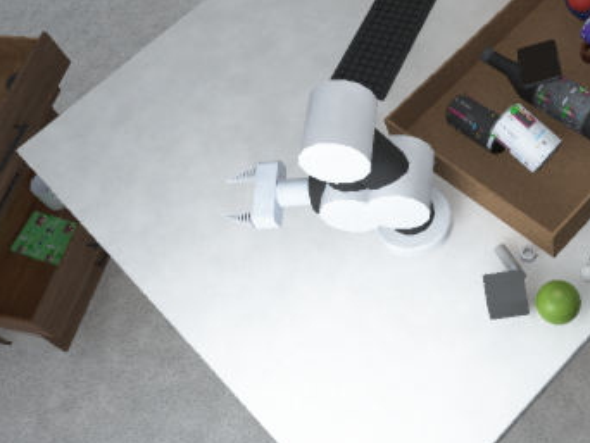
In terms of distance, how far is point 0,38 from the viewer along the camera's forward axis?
7.368ft

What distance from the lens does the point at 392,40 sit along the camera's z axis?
1.650 metres

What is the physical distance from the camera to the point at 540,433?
74.90 inches

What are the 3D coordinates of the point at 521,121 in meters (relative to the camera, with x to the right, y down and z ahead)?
(0.386, -0.170, 1.321)

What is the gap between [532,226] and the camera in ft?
4.242

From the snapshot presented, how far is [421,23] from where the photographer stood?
165.7 centimetres

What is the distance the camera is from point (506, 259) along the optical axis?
132.4cm

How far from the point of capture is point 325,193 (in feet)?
4.363

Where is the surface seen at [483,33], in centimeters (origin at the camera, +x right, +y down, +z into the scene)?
(37.0, -36.9, 152.6)

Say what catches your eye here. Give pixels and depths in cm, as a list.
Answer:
- block (506,293): 125.0 cm

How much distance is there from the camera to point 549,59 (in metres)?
1.411
